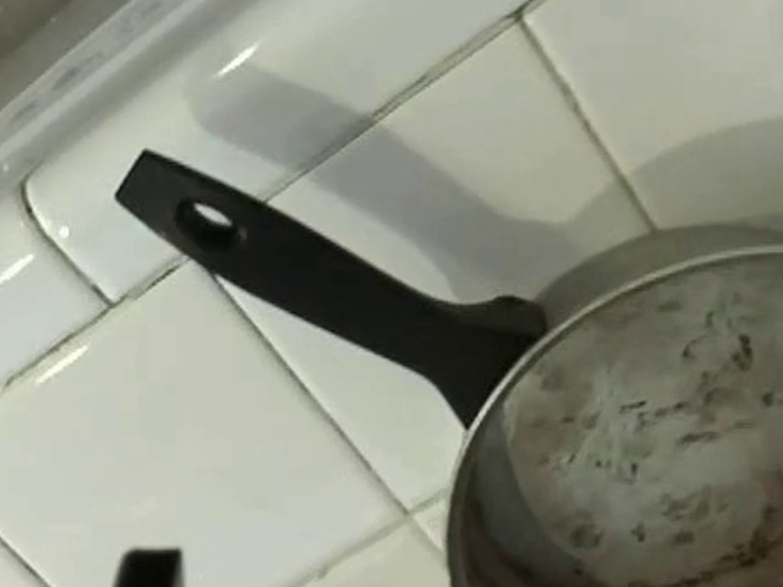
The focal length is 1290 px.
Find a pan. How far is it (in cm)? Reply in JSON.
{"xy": [748, 418], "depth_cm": 39.5}
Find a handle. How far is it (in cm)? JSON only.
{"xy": [457, 342], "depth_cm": 33.5}
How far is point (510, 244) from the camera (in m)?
0.372
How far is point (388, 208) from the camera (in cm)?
36.7
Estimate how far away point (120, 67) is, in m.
0.387
